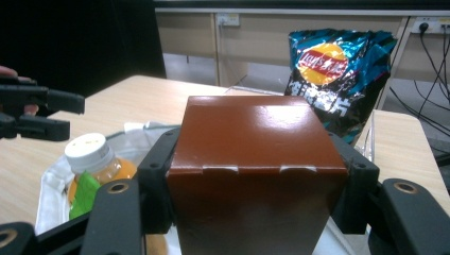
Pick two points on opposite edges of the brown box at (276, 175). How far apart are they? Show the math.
Real size ~ 5.4 cm
Edge pixels: (168, 175), (346, 175)
Size in the image = 346 - 168 = 178 px
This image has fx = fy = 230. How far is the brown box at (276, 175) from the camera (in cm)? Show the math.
Depth = focal length * real size / size in the image = 230 * 5.4 / 178 = 7.0 cm
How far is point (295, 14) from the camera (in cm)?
143.2
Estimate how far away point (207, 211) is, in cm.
7.7
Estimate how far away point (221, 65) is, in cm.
185.1
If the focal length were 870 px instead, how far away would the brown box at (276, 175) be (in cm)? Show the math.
Depth = focal length * real size / size in the image = 870 * 5.4 / 178 = 26.4 cm
